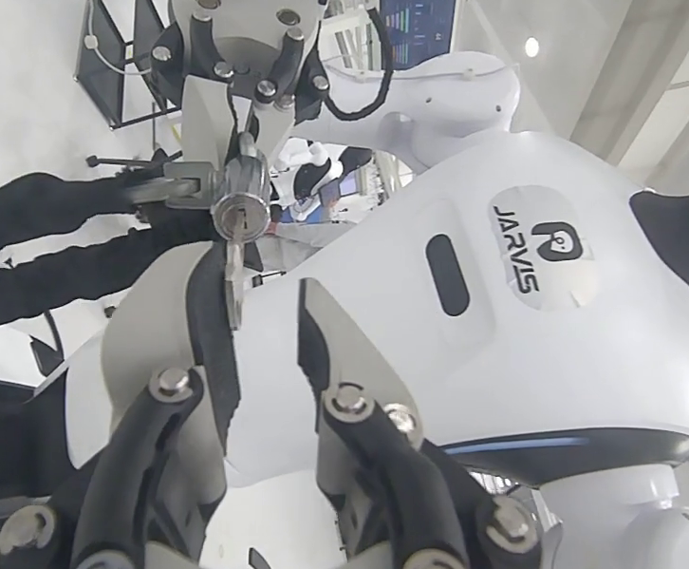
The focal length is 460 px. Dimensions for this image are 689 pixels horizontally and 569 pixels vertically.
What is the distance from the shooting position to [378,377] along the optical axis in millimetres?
99

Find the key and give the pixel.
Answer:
(233, 278)

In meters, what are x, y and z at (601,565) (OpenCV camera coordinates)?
(0.180, 0.196, 0.334)

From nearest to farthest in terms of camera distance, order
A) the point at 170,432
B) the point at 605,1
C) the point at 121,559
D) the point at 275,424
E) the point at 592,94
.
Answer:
the point at 121,559, the point at 170,432, the point at 275,424, the point at 605,1, the point at 592,94

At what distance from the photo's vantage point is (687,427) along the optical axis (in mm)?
337

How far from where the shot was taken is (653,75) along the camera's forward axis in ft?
15.126

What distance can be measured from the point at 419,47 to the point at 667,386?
464.2cm

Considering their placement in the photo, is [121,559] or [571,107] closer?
[121,559]

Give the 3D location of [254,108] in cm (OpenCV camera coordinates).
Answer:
(-4.0, -8.0, 20.1)

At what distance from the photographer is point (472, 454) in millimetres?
376

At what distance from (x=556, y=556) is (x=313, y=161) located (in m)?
2.689

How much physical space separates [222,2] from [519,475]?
15.40 inches

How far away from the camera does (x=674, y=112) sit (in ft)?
15.344

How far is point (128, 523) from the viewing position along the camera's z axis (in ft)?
0.207

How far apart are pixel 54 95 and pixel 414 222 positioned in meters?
2.134

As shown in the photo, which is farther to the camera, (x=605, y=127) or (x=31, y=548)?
(x=605, y=127)

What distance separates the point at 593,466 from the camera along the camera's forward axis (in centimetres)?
35.0

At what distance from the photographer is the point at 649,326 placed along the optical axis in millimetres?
333
